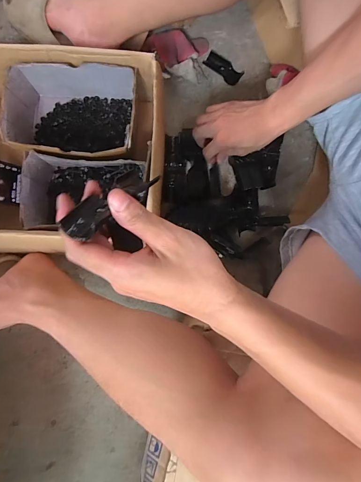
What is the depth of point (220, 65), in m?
0.61
